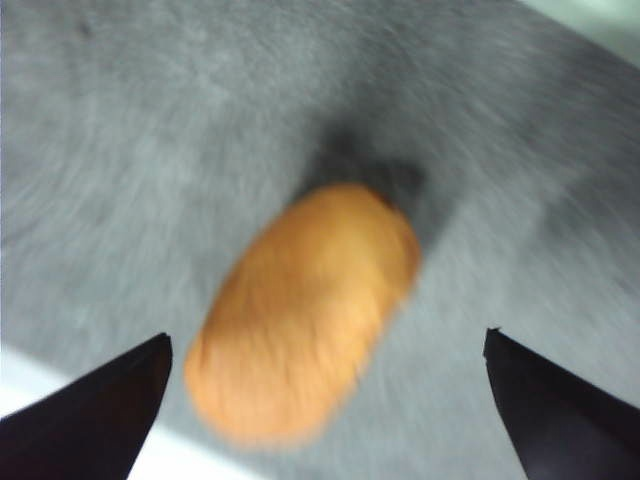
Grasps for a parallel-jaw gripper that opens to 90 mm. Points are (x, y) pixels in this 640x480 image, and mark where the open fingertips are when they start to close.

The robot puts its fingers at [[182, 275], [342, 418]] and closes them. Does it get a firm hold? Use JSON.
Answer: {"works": true}

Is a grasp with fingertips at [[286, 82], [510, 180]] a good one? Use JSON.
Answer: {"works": false, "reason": "misses"}

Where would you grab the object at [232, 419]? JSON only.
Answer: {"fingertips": [[211, 240], [394, 352]]}

